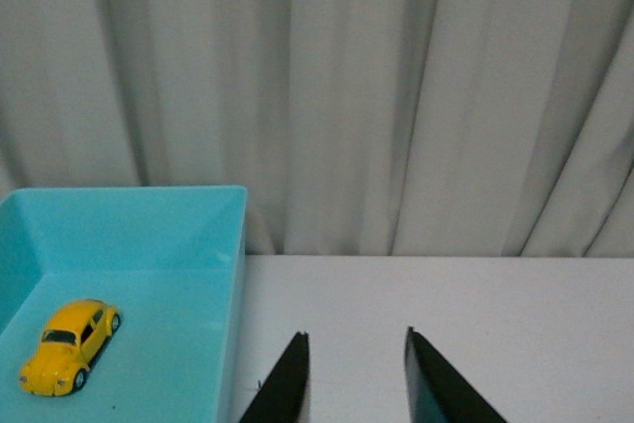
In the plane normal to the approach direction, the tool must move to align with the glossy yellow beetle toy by 20 cm left and 22 cm down.
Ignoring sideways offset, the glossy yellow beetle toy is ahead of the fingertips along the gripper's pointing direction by 23 cm.
